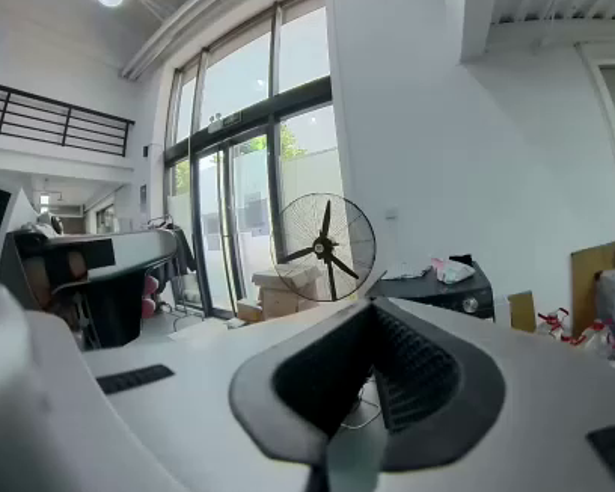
Is the standing fan near (327, 246) nearer to the camera than the machine near (442, 293), or the other way round?
machine
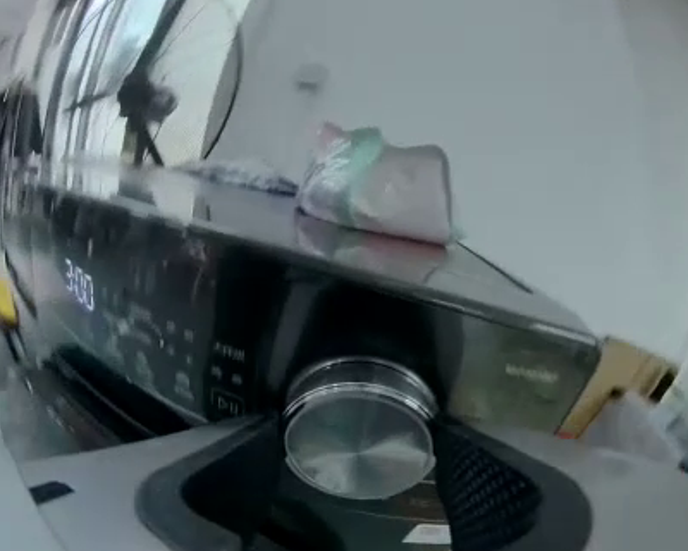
Is the point at (539, 173) nearer to the camera than the point at (169, 154), or the other way round?
point at (539, 173)
